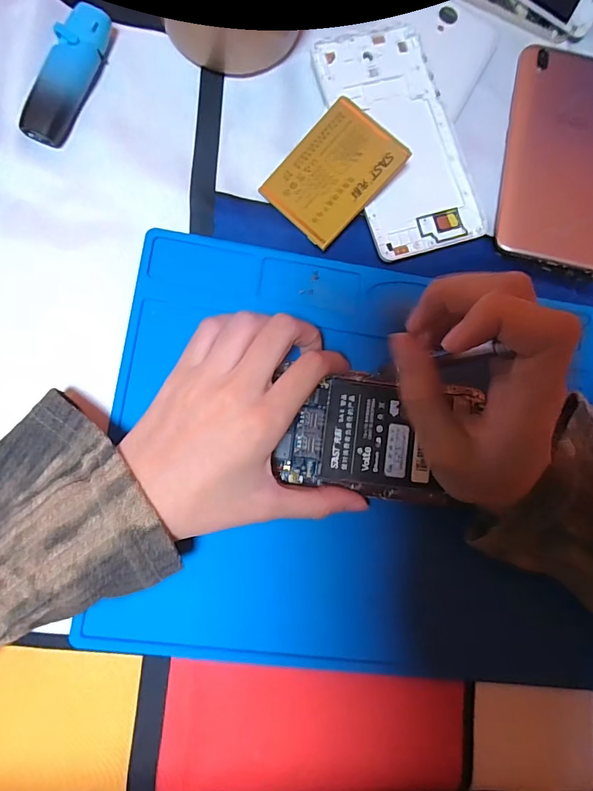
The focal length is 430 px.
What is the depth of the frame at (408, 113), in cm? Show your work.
Opposite edges: (359, 33), (436, 249)
Actual size ≈ 14.2 cm
Size in pixels = √((436 − 359)² + (249 − 33)²) = 229 px
Depth = focal length × actual size ÷ size in pixels = 430 × 14.2 ÷ 229 = 26.7 cm
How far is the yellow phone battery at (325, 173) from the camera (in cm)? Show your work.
Opposite edges: (379, 125), (291, 223)
Actual size ≈ 7.8 cm
Size in pixels = √((379 − 291)² + (223 − 125)²) = 132 px
Depth = focal length × actual size ÷ size in pixels = 430 × 7.8 ÷ 132 = 25.4 cm
